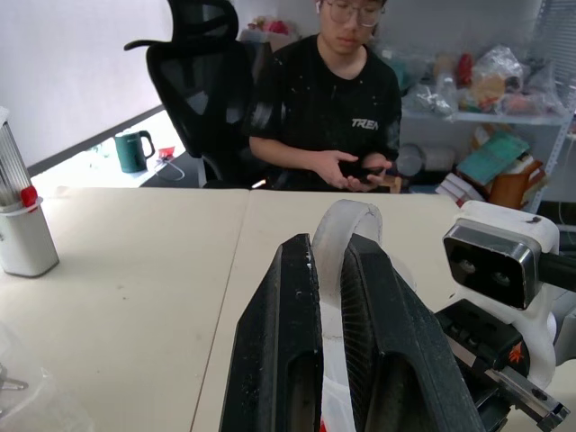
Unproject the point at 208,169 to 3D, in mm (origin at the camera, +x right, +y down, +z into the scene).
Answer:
(-242, -147, 1085)

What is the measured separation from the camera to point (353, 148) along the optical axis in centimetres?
95.4

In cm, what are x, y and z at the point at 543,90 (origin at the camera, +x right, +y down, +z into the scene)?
(107.1, -53.5, 146.5)

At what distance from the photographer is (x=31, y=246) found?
427 mm

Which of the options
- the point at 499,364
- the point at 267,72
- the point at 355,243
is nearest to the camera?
the point at 355,243

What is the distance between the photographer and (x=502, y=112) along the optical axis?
1455 mm

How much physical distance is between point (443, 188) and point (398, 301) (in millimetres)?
1651

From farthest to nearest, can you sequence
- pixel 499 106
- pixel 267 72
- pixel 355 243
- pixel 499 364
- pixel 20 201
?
1. pixel 499 106
2. pixel 267 72
3. pixel 20 201
4. pixel 499 364
5. pixel 355 243

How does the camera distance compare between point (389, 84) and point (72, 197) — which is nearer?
point (72, 197)

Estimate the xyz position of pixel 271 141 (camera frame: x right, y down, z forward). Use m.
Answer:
(-0.044, -0.205, 0.957)

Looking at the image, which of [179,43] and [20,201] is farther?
[179,43]

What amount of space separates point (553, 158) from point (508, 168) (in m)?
0.234

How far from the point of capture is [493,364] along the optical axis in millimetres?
164

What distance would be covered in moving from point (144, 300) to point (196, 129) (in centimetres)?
68.7

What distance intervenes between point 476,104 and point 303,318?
1.695 meters

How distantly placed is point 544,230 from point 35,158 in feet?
3.588

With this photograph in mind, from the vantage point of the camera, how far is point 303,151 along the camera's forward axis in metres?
0.931

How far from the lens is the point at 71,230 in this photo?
0.537 m

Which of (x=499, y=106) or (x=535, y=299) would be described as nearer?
(x=535, y=299)

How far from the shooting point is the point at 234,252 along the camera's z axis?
1.666 ft

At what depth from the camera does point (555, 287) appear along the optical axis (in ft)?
0.588

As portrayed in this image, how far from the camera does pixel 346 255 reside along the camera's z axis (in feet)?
0.289

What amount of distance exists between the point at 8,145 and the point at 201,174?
0.695 meters
